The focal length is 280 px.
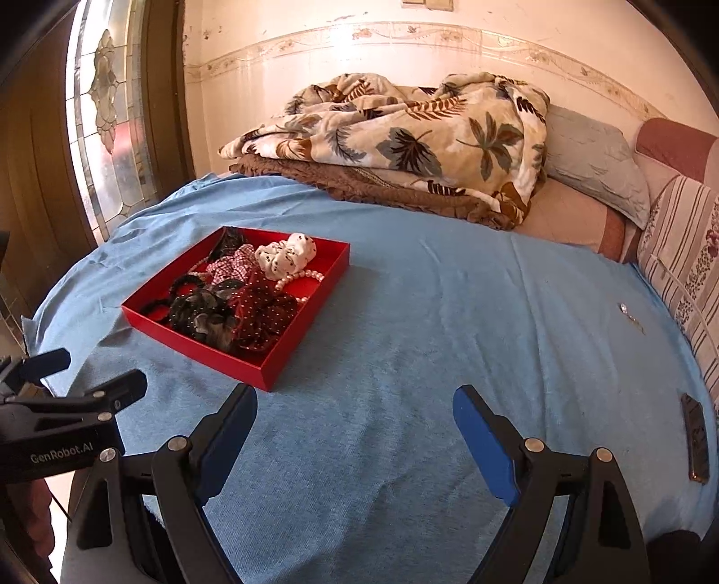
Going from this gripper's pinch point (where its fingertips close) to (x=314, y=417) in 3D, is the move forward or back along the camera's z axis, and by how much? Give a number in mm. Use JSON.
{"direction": "forward", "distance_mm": 90}

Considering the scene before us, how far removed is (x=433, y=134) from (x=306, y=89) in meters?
0.565

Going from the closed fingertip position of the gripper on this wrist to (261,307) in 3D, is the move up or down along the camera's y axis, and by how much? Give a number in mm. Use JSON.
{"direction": "up", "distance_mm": 40}

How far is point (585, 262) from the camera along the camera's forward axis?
1.492 ft

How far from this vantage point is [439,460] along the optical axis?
18.8 centimetres

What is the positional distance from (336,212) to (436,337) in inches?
14.24

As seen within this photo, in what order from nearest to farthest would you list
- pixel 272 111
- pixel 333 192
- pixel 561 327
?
pixel 561 327 → pixel 333 192 → pixel 272 111

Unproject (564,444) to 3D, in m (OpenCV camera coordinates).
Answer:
(0.201, 0.128, 0.185)

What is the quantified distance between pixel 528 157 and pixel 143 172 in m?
1.330

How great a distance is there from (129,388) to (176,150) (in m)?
1.296

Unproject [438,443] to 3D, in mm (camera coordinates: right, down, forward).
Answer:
(69, 109, 201)

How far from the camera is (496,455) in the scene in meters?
0.070

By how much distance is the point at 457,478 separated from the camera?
0.175m

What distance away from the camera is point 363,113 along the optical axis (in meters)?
0.560

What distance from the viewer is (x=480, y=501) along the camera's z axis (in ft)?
0.518

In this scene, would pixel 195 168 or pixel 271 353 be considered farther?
pixel 195 168

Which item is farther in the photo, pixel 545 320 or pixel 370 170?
pixel 370 170

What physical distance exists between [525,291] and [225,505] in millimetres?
458

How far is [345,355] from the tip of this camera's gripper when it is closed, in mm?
147

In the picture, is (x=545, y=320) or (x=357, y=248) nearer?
(x=545, y=320)

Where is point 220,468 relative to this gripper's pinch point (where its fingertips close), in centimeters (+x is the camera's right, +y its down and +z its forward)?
(-4.4, 1.4, -5.9)

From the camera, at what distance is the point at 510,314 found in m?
0.331

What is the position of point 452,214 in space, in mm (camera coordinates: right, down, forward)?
(224, -220, 579)

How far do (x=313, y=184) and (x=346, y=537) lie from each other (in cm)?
67.5

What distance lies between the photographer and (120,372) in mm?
218

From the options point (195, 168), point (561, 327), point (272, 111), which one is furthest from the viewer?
point (195, 168)

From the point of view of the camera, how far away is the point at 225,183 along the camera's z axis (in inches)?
25.30
